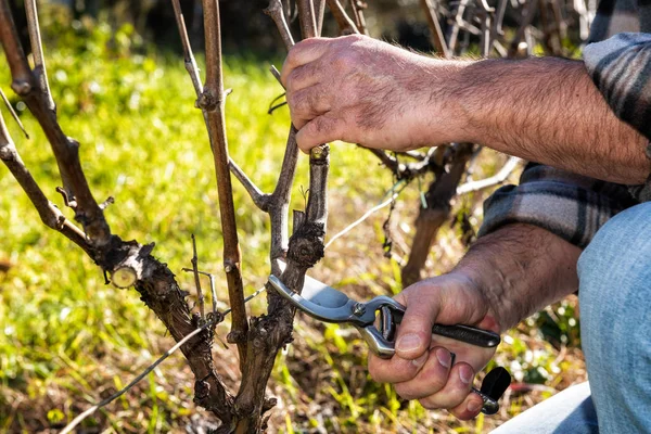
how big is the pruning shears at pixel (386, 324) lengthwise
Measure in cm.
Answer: 20.5 cm.
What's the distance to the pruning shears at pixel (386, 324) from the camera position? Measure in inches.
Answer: 35.0 in.
